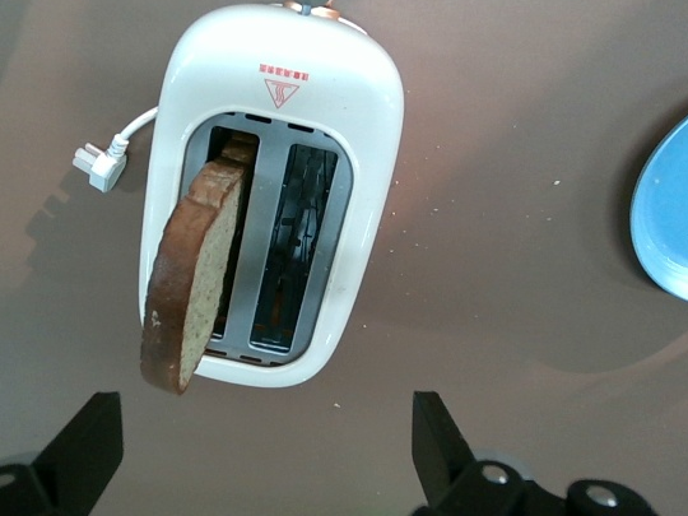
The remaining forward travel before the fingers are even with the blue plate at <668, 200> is 26 cm.
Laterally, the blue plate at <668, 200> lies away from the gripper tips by 32 cm right.
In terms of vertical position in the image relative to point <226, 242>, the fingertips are further down.
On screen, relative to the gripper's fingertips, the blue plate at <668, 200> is higher.
